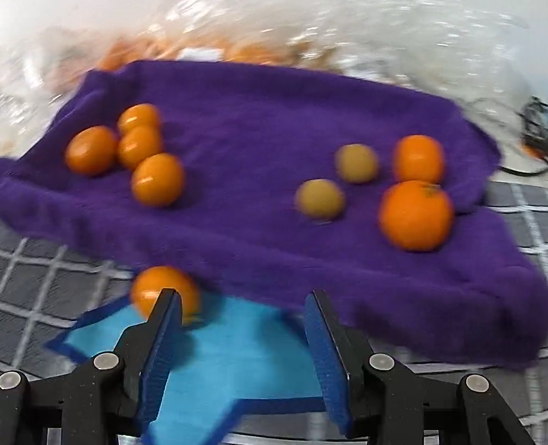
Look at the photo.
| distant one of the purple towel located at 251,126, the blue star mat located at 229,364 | the purple towel |
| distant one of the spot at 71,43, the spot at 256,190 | the spot at 71,43 |
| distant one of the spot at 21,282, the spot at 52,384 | the spot at 21,282 |
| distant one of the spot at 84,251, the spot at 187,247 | the spot at 84,251 |
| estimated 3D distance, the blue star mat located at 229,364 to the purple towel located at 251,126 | 8 inches |
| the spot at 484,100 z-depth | 12 inches |
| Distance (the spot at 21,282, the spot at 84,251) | 2 inches |
